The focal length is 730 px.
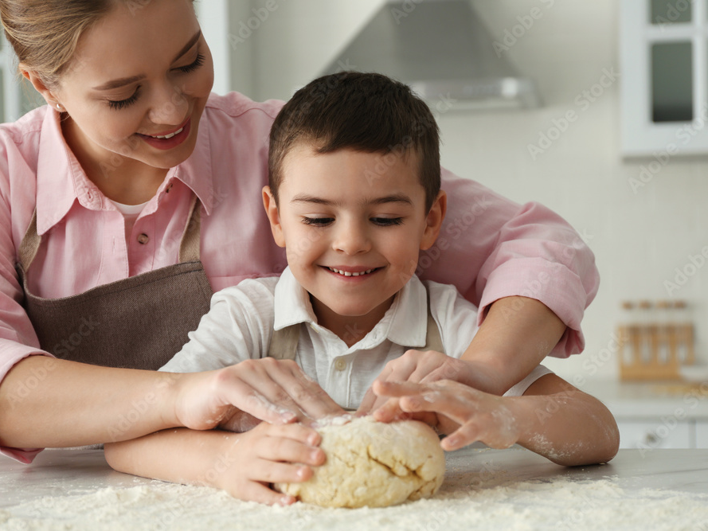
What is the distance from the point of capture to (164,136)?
1043 millimetres

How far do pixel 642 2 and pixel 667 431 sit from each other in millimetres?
1446

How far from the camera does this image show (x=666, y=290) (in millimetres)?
2828

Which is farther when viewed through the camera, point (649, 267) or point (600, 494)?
point (649, 267)

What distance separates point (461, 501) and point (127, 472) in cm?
44

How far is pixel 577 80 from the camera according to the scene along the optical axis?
9.45 feet

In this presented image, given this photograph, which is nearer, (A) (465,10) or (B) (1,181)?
(B) (1,181)

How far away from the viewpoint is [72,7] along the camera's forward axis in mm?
942

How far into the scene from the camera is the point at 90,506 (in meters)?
0.75

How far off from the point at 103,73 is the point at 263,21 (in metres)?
2.24

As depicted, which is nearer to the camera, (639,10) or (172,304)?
(172,304)

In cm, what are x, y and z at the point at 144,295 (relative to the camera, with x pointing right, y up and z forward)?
(-32, -5, 112)

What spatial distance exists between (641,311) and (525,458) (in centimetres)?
207

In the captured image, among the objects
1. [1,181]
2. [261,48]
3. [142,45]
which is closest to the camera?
[142,45]

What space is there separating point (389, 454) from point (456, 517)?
0.33 ft

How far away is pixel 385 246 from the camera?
3.19 feet

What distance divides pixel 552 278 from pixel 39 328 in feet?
2.49

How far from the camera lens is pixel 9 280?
1.09 metres

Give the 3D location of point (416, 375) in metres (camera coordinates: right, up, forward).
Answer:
(0.07, -0.12, 0.83)

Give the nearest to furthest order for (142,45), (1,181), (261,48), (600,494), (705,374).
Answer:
(600,494)
(142,45)
(1,181)
(705,374)
(261,48)

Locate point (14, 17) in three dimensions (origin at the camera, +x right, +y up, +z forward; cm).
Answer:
(-48, 35, 105)

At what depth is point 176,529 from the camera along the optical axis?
2.17 feet

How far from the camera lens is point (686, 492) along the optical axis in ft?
2.53
